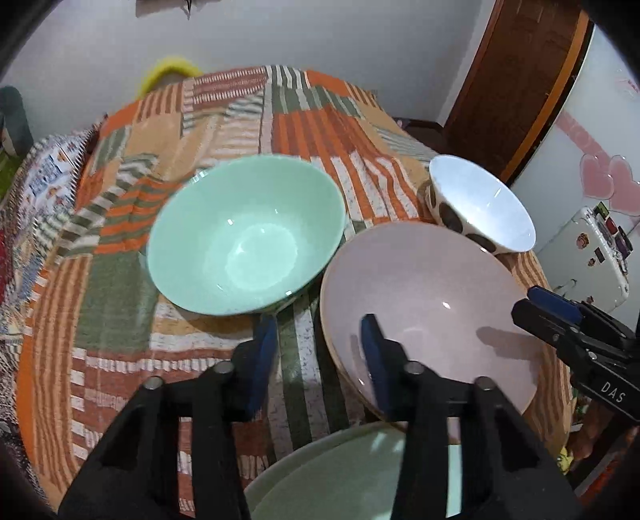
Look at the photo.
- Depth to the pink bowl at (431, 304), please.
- 17.5 centimetres.
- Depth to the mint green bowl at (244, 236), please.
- 20.3 centimetres.
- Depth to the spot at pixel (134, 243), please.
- 19.0 centimetres.
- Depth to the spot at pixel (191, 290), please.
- 14.6 centimetres.
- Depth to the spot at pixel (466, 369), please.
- 14.1 centimetres.
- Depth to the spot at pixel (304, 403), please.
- 12.9 centimetres.
